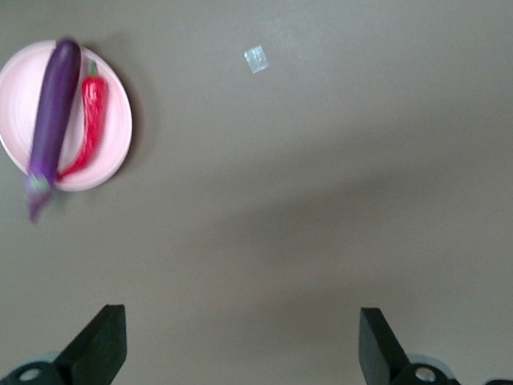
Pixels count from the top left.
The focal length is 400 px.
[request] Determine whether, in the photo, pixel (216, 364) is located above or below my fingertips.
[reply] Below
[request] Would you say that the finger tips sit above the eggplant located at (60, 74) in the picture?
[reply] Nope
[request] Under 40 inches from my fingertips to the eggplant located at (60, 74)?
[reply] Yep
